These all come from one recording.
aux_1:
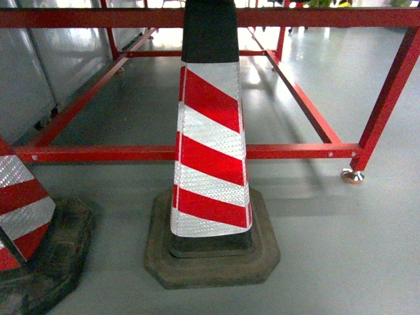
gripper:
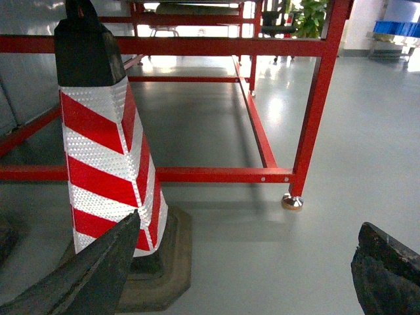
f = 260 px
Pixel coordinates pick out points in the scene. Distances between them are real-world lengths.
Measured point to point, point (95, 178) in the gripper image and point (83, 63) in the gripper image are 23 centimetres apart.
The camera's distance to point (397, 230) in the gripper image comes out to 87 centimetres.
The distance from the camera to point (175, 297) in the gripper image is 66 centimetres.
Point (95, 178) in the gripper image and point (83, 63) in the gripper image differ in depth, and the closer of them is point (83, 63) in the gripper image.
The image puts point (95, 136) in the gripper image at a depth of 52 centimetres.
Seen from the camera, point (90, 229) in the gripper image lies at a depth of 61 centimetres.
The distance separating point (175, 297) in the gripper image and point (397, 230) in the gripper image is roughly 75 centimetres.
